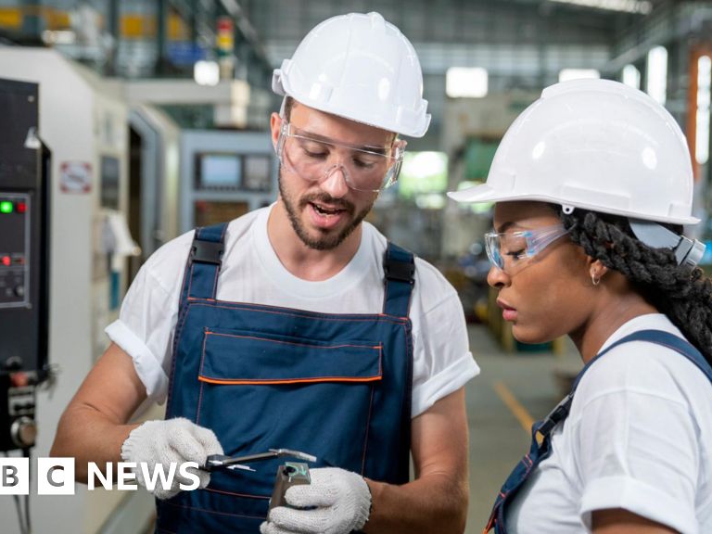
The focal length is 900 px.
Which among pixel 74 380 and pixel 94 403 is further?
pixel 74 380

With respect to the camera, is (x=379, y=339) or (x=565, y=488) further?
(x=379, y=339)

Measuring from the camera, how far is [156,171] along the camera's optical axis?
5.62 metres

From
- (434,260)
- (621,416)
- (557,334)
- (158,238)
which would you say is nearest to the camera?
(621,416)

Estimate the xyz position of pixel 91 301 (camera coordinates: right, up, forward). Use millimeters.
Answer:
(-982, -129, 3383)

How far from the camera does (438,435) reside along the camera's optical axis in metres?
1.74

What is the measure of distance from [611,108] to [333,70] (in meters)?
0.64

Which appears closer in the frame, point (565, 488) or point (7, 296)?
point (565, 488)

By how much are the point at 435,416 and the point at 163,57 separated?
982cm

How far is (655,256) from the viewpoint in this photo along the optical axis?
3.95ft

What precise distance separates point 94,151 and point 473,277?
9.58m

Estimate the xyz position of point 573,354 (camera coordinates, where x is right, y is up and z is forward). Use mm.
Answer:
(2412, -973, 9849)

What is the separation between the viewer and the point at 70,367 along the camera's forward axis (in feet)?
11.1

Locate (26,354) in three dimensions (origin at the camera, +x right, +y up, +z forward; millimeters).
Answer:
(-839, -223, 2330)

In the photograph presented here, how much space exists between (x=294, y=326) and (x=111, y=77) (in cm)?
723

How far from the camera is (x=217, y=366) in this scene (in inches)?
64.9

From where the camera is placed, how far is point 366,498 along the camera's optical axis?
1470 mm

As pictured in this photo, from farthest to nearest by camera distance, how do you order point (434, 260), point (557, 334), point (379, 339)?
point (434, 260) → point (379, 339) → point (557, 334)

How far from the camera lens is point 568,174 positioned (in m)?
1.25

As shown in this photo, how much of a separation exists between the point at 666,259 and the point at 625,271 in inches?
2.6

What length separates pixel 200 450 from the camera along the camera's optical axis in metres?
1.47

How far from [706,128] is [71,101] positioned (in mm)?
14614

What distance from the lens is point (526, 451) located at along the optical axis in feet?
18.5
